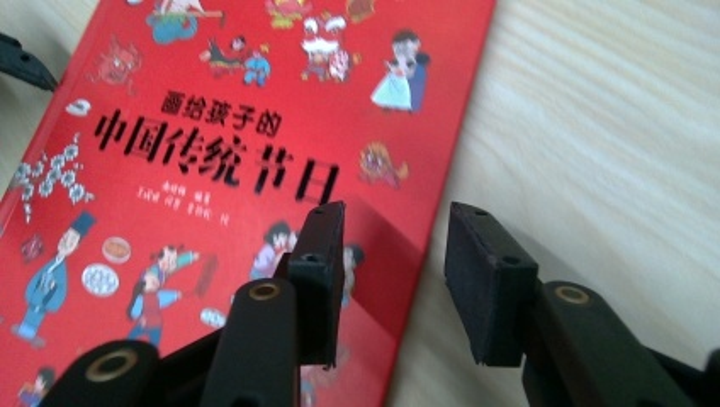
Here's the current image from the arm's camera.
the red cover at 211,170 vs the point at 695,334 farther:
the red cover at 211,170
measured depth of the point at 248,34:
0.154 m
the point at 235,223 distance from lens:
0.135 m
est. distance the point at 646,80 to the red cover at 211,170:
0.153 m
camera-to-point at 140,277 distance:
0.138 m
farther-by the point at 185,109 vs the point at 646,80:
0.028 m
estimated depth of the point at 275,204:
0.123 m
